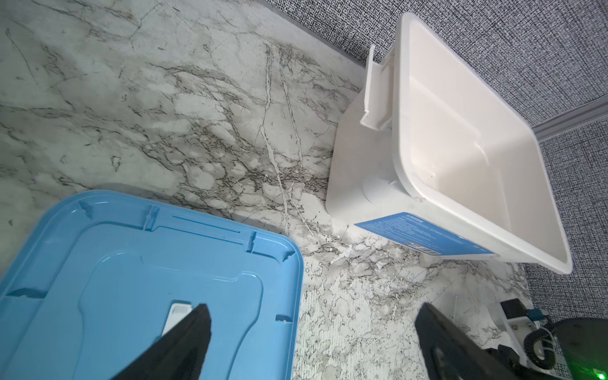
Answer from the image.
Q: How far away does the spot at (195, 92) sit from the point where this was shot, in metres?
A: ~0.284 m
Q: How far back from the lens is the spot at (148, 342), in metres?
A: ~0.193 m
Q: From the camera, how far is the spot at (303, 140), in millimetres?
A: ~348 mm
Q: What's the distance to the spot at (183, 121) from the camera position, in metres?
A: ~0.267 m
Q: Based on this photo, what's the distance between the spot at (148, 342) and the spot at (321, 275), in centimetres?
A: ~19.4 cm
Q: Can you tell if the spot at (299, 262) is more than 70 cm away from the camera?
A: No
